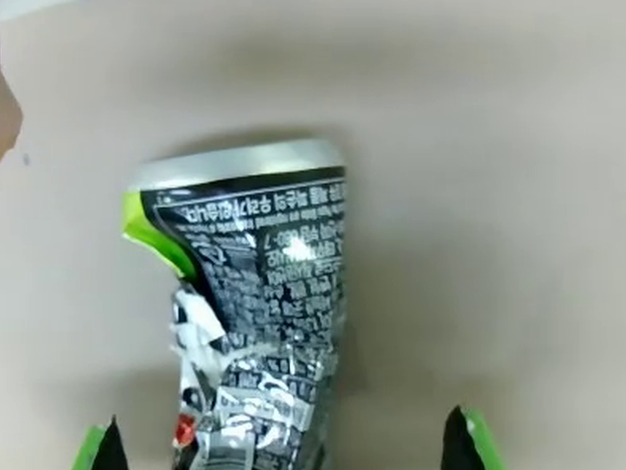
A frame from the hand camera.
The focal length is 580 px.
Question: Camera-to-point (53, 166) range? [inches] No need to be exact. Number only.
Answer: 6

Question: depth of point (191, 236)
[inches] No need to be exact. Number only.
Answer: 5

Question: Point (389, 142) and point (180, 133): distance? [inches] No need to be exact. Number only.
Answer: 2

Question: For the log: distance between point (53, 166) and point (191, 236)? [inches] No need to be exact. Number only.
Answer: 3

